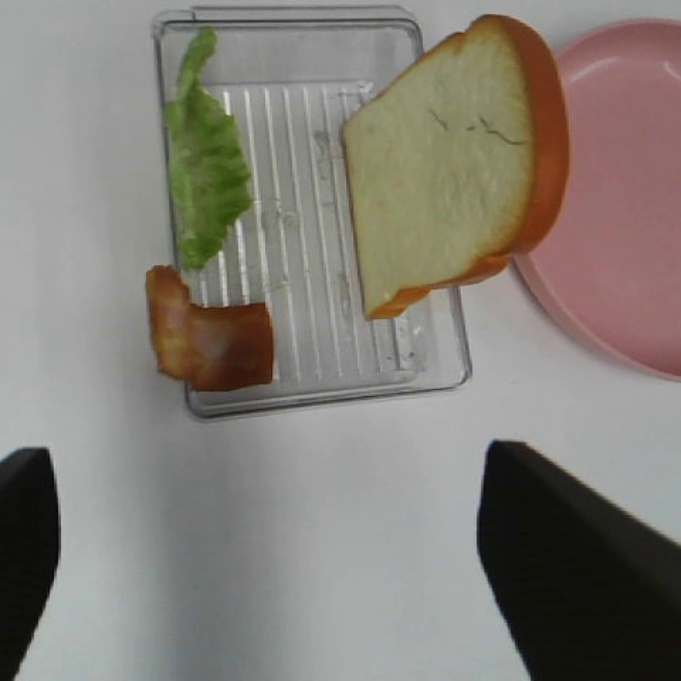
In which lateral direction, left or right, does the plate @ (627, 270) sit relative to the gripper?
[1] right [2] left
1

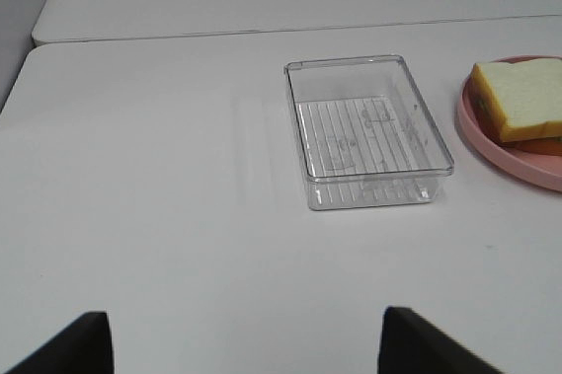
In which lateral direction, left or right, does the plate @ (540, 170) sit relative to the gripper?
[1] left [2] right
2

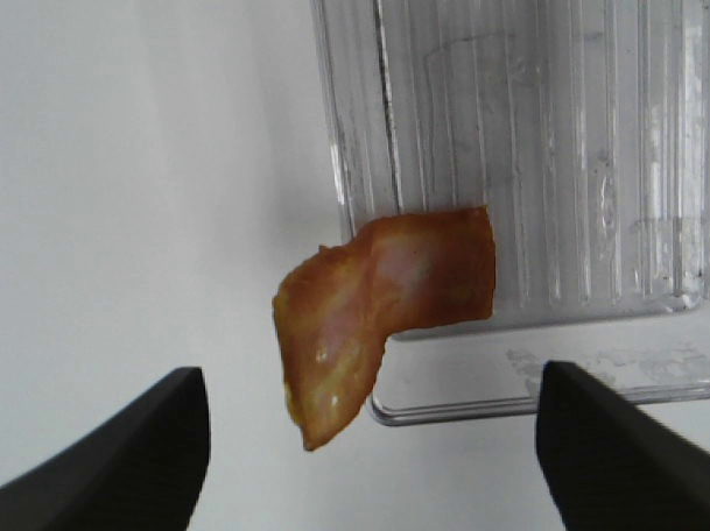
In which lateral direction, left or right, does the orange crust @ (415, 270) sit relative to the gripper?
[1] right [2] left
1

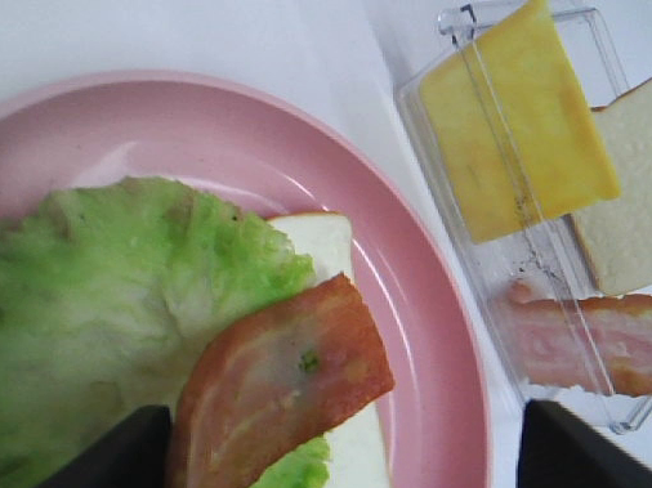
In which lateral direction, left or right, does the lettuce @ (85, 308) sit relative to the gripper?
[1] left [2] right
1

